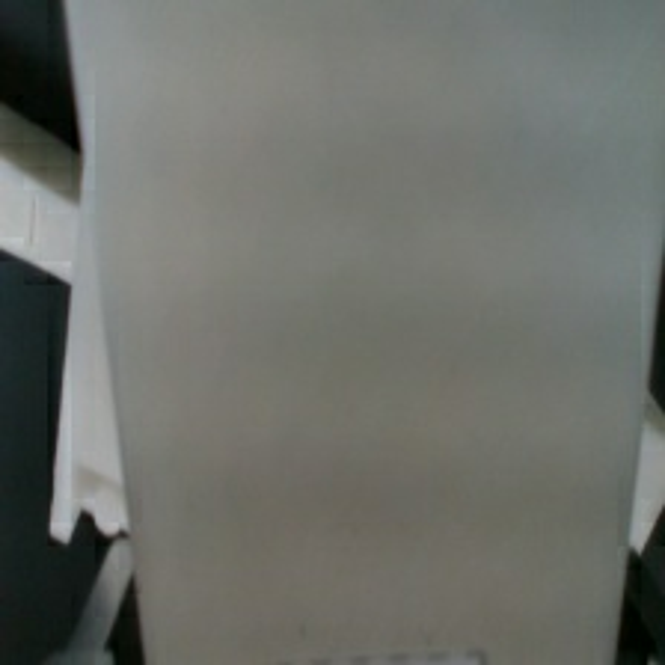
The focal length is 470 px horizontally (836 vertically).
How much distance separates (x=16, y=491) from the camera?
254 mm

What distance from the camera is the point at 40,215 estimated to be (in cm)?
20.2

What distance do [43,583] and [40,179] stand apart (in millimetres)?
139

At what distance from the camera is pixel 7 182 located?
0.20 metres

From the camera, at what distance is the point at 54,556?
0.26m

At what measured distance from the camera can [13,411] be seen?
24.2 centimetres

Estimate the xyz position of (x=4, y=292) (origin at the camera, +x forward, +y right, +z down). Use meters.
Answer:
(0.223, -0.158, -0.009)

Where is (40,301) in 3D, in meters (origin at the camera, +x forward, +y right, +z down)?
(0.224, -0.141, -0.007)

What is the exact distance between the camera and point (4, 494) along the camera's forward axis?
0.26 meters

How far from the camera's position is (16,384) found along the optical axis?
0.779 feet

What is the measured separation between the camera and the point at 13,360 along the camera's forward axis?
0.23 metres

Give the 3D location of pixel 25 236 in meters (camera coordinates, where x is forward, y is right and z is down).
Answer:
(0.204, -0.136, -0.022)

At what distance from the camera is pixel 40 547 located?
0.26 meters
